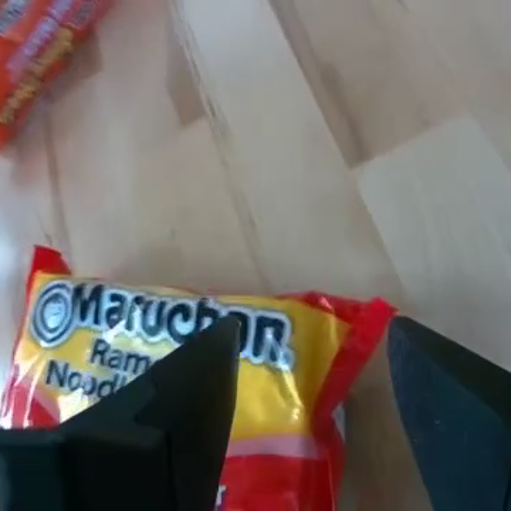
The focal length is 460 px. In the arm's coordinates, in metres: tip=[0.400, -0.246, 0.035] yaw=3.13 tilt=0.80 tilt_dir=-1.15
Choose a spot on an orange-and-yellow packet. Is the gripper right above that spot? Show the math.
Orange-and-yellow packet: pixel (297, 405)
Going straight down, the gripper lands at: (337, 348)
Error right in the image ≈ -0.009 m
Error up in the image ≈ -0.014 m
Image right, in the arm's axes = (cos(yaw), sin(yaw)) = (cos(3.13), sin(3.13)) = (-1.000, 0.012)
Image up, in the arm's axes = (-sin(yaw), cos(yaw)) = (-0.012, -1.000)
Move = error right * image right + error up * image up = -0.009 * (-1.000, 0.012) + (-0.014) * (-0.012, -1.000) = (0.009, 0.014) m
New position = tip + move = (0.400, -0.246) + (0.009, 0.014) = (0.409, -0.232) m
Distance to move = sqrt(0.009^2 + 0.014^2) = 0.017 m
Lined up (within 0.02 m)? 0.017 < 0.02, so yes
